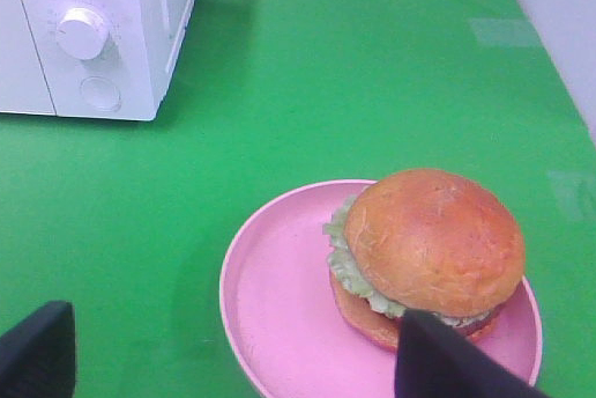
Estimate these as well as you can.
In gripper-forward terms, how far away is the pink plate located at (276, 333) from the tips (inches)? 9.1 in.
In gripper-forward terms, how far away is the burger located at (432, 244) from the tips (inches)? 7.5 in.
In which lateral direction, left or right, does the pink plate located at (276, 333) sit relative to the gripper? Right.
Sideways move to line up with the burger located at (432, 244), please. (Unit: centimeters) 11.1 cm to the right.
